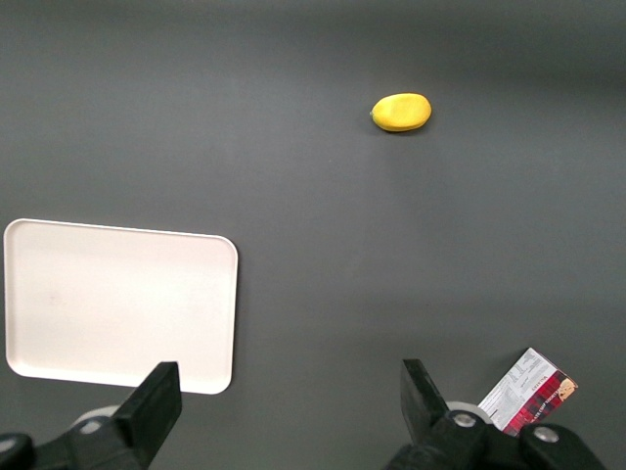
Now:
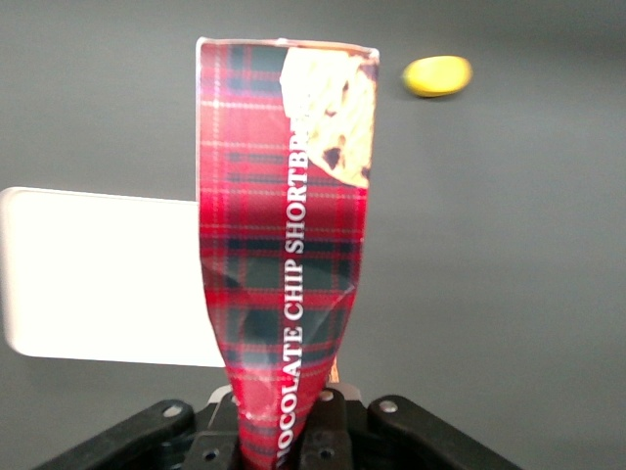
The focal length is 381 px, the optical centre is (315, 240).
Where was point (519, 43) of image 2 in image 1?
[484, 80]
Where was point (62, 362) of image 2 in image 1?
[56, 383]
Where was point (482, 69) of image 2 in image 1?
[449, 105]
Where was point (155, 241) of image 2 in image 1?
[143, 269]
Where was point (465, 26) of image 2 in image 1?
[430, 67]
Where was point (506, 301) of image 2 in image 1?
[486, 331]
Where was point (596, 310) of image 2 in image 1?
[585, 343]
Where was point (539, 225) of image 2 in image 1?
[516, 254]
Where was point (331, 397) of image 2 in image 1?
on the gripper
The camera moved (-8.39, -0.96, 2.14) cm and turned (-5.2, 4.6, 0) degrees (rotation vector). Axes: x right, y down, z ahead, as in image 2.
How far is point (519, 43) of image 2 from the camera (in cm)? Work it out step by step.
Match in image 1: (484, 80)
Lens distortion: small
Corrected for the turn = (484, 80) rotated by (5.2, -4.6, 0) degrees = (455, 44)
Parallax in x = 455 - 519 = -64 px
Pixels from centre = 455 - 315 = 140 px
Depth = (focal length · move right - pixels from centre · move ahead) / parallax = (381 · (-8.39) - 140 · 2.14) / (-64) = (-3196.59 - 299.6) / (-64) = -3496.19 / (-64) = 54.6 cm
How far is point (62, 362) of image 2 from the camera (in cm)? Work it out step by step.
Match in image 1: (56, 383)
Lens distortion: small
Corrected for the turn = (56, 383) rotated by (5.2, -4.6, 0) degrees = (18, 352)
Parallax in x = 18 - 62 = -44 px
Pixels from centre = 18 - 315 = -297 px
Depth = (focal length · move right - pixels from centre · move ahead) / parallax = (381 · (-8.39) - (-297) · 2.14) / (-44) = (-3196.59 - (-635.58)) / (-44) = -2561.01 / (-44) = 58.2 cm
